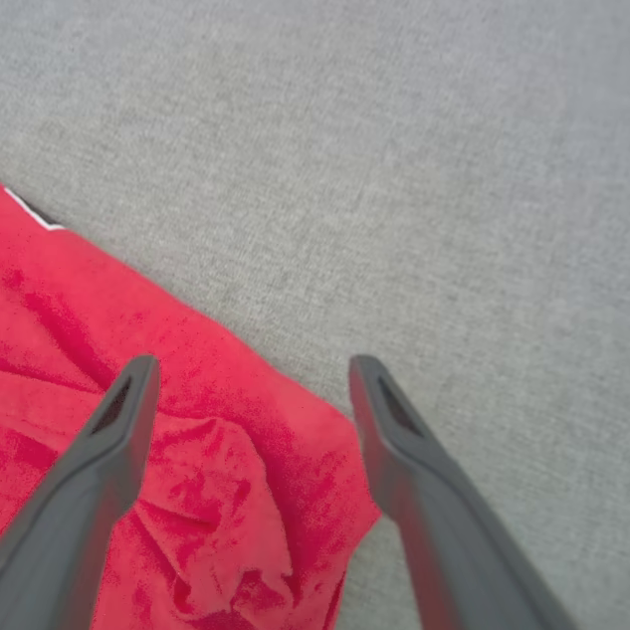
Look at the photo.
From the image, the width of the crumpled hem at <209, 527> is estimated at 4.0 centimetres.
